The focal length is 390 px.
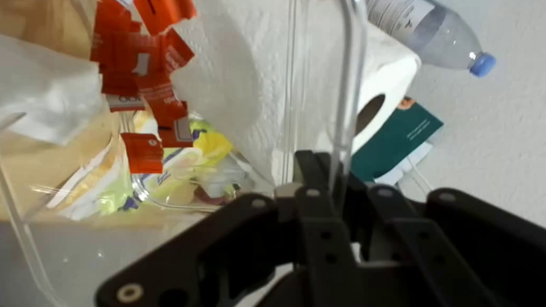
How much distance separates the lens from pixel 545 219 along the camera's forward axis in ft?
2.08

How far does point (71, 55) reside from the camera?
416 millimetres

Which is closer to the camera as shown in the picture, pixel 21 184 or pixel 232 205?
pixel 232 205

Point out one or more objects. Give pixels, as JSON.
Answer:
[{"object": "clear bowl", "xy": [360, 54]}]

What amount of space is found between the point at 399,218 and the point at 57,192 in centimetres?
56.0

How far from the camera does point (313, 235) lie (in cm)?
9.9

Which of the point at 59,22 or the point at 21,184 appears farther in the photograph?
the point at 21,184

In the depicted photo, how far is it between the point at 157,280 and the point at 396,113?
58.2cm

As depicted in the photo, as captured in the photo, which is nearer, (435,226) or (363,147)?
(435,226)

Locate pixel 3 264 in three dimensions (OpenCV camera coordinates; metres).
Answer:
(-0.996, 0.413, 1.405)

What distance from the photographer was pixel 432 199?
0.12m

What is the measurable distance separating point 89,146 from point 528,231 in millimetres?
529

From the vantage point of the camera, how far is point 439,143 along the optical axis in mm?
726

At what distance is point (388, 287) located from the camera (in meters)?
0.09

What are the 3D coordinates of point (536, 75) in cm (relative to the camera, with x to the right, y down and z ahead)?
(44.2, -13.3, 67.5)

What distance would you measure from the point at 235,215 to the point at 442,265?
0.179 feet

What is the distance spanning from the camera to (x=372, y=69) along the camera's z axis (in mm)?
266

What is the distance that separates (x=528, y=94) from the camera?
26.65 inches
